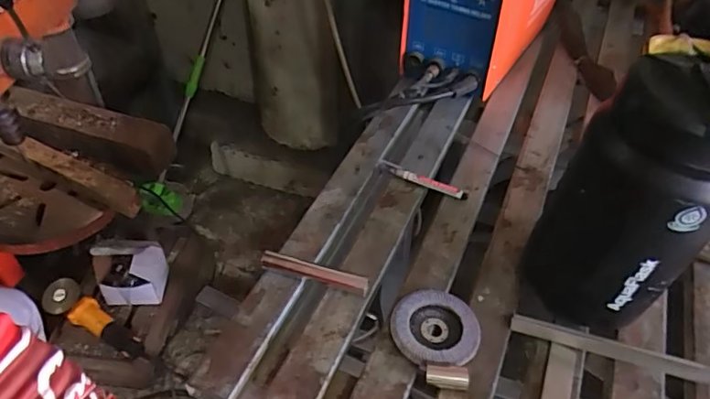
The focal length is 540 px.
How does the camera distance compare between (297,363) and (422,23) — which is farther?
(422,23)

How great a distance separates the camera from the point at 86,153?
42.75 inches

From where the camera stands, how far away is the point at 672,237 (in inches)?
17.54

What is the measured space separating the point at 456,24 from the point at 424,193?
0.269 meters

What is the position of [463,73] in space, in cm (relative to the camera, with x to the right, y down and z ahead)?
(16.3, -18.9, 81.0)

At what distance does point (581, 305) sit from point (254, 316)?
33.7 cm

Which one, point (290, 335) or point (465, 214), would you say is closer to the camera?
point (290, 335)

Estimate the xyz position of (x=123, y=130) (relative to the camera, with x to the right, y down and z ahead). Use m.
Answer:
(-0.445, -0.133, 1.038)

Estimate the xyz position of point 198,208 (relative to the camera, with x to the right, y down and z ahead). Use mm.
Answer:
(-503, 28, 1728)

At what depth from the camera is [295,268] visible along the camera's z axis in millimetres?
600

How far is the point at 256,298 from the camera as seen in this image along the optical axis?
586mm

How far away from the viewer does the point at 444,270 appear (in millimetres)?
613

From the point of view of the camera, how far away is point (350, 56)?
123.6cm

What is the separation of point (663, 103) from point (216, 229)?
144.9cm

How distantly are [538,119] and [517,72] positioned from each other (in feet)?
0.456

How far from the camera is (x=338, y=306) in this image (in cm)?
58.0

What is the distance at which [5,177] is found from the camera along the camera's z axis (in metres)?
1.069

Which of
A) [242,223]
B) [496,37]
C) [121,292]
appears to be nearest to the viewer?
[496,37]

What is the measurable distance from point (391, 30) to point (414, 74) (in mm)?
236

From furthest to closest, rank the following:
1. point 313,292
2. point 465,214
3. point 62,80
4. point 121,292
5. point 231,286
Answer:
1. point 231,286
2. point 121,292
3. point 62,80
4. point 465,214
5. point 313,292

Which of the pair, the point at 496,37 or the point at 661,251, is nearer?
the point at 661,251

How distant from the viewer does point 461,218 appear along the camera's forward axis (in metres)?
0.670

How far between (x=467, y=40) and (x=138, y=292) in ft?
3.244
